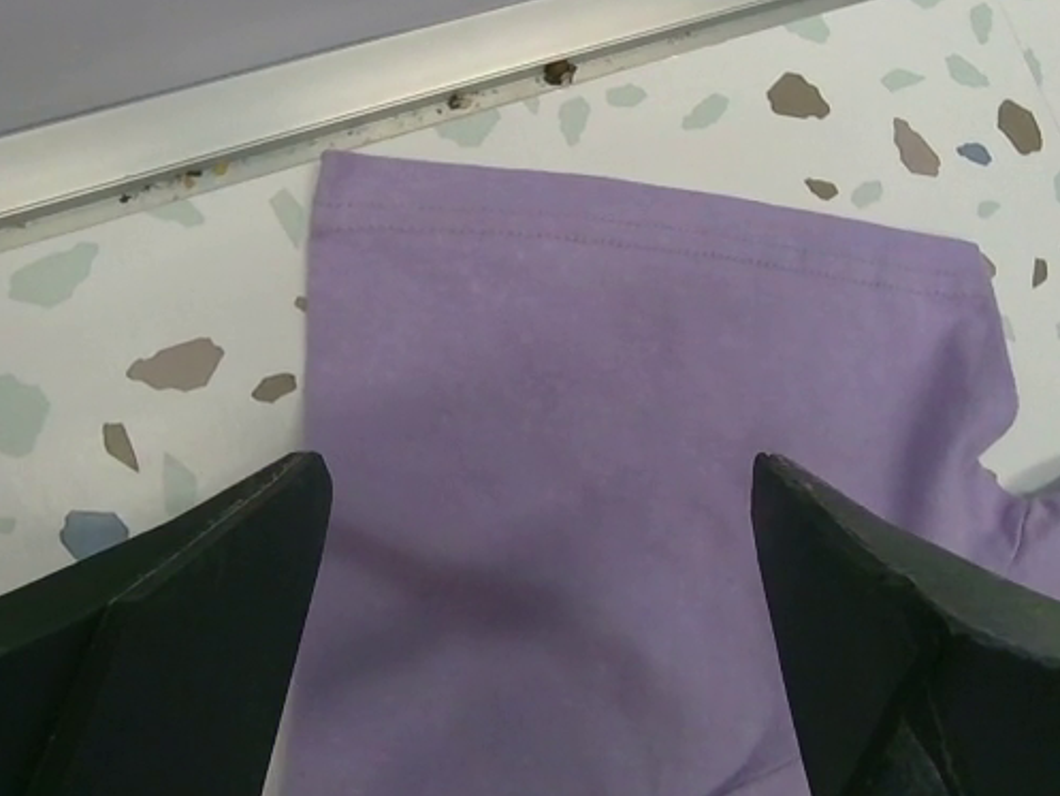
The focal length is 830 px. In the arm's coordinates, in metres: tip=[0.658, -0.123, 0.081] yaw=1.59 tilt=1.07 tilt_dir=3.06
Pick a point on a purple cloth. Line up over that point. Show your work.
Purple cloth: pixel (557, 363)
Spot straight below the gripper: (501, 485)
Error right in the image ≈ 0.015 m
Error up in the image ≈ 0.032 m
Image right, in the arm's axes = (cos(yaw), sin(yaw)) = (cos(1.59), sin(1.59)) = (-0.019, 1.000)
Image up, in the arm's axes = (-sin(yaw), cos(yaw)) = (-1.000, -0.019)
Move = error right × image right + error up × image up = 0.015 × (-0.019, 1.000) + 0.032 × (-1.000, -0.019) = (-0.032, 0.014) m
New position = tip + move = (0.658, -0.123) + (-0.032, 0.014) = (0.626, -0.109) m
Length of the move = √((-0.032)² + 0.014²) = 0.035 m
Already lined up (within 0.02 m)? 0.035 ≥ 0.02, so no
